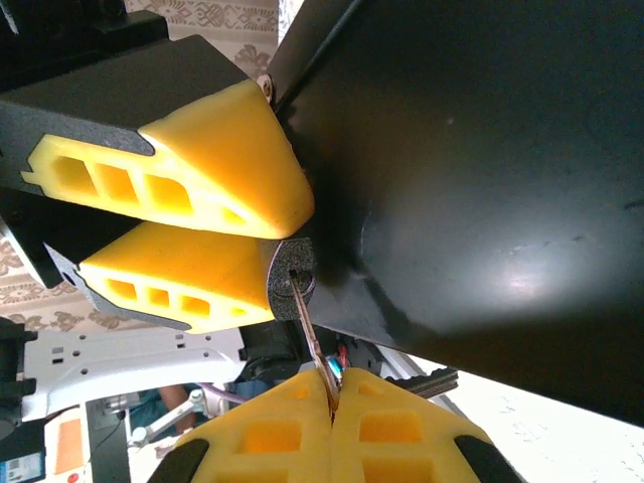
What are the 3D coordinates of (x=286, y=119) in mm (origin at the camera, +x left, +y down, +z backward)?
(11, -34, -109)

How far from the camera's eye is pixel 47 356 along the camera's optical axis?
0.336m

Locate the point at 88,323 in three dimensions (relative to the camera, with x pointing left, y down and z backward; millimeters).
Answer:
(403, 140, -663)

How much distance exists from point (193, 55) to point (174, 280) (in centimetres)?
6.2

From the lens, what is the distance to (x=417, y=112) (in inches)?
2.70

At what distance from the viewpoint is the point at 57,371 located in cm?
33.2

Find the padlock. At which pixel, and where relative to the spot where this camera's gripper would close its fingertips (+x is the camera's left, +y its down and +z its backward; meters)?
[293, 281], offset (0.009, -0.025, -0.009)

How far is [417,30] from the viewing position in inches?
2.55

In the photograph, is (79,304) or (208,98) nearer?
(208,98)

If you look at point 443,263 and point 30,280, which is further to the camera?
point 30,280

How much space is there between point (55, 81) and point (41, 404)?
344 millimetres

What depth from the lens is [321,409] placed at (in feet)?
0.238

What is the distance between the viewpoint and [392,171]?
0.077m

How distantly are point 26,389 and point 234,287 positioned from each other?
0.306 m

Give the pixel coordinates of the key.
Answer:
[309,326]

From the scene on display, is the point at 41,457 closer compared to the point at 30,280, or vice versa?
the point at 30,280

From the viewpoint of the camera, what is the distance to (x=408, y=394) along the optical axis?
77 millimetres

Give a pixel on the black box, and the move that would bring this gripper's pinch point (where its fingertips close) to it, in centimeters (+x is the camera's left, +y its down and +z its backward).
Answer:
(483, 181), offset (-2.3, -4.5, 3.3)

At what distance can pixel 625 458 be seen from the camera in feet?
0.719

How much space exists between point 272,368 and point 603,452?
31.1 centimetres
